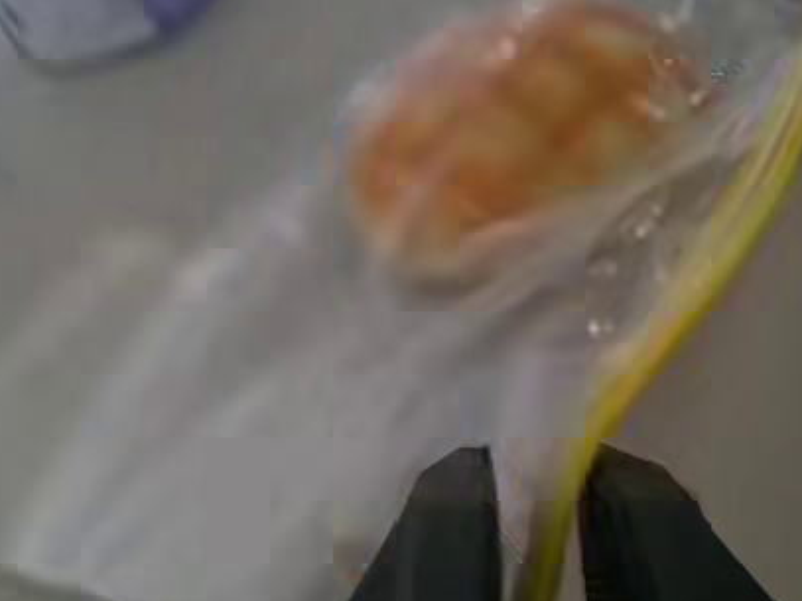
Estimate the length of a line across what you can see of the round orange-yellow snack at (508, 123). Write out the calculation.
Actual size ≈ 8.9 cm
Endpoints: (363, 228), (649, 22)
Size in the image = √((649 − 363)² + (228 − 22)²) = 352 px
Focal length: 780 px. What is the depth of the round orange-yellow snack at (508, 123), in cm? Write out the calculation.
Depth = focal length × actual size / size in the image = 780 × 8.9 / 352 = 19.7 cm
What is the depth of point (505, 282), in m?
0.17
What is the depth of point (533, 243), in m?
0.18
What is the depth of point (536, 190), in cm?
18.5
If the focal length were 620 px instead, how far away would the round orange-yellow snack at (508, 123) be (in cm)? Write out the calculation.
Depth = focal length × actual size / size in the image = 620 × 8.9 / 352 = 15.7 cm
